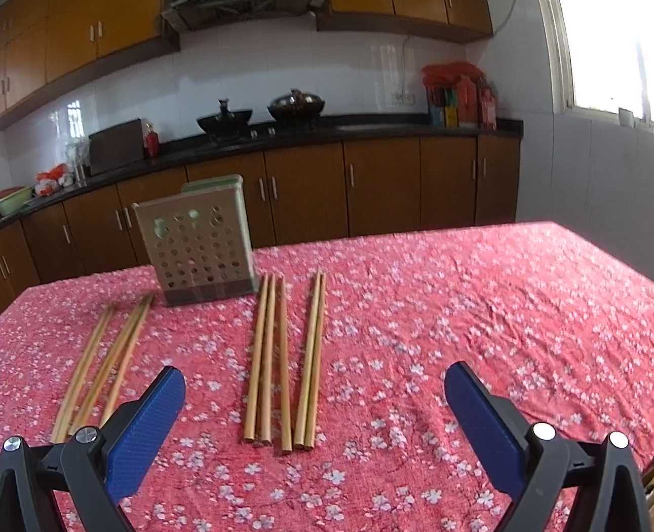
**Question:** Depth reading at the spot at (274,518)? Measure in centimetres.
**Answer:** 14.6 cm

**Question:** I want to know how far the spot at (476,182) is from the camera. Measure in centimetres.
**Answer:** 166.1 cm

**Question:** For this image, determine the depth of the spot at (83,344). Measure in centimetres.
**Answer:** 30.7 cm

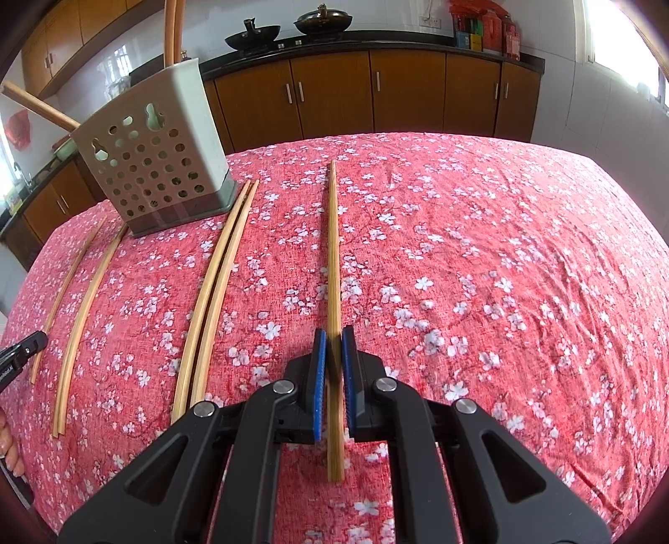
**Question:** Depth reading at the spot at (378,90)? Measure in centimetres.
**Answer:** 105.6 cm

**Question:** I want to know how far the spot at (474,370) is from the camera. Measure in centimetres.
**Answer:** 11.1 cm

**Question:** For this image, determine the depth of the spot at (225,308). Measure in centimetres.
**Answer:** 15.2 cm

